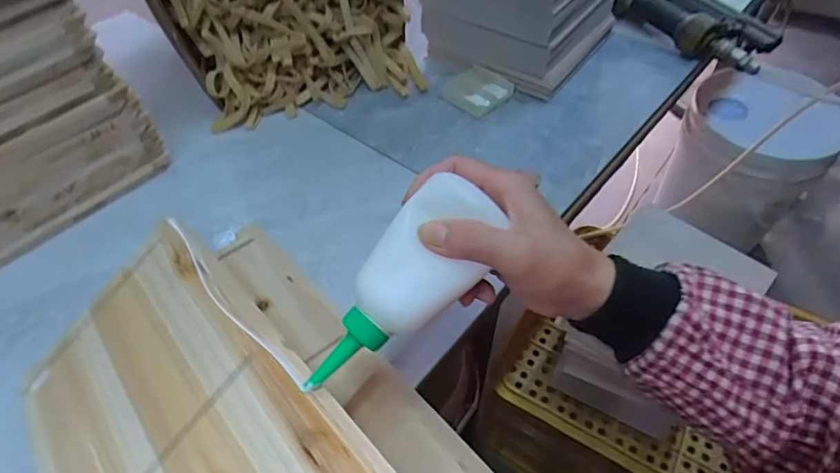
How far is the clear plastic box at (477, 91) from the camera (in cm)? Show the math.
Edge pixels: (441, 95), (514, 85)
Actual size ~ 9.5 cm
Size in pixels = sqrt((514 - 441)**2 + (95 - 85)**2) = 74 px
Focal length ~ 520 px
Distance from the camera = focal length * actual size / size in pixels = 520 * 9.5 / 74 = 66.8 cm
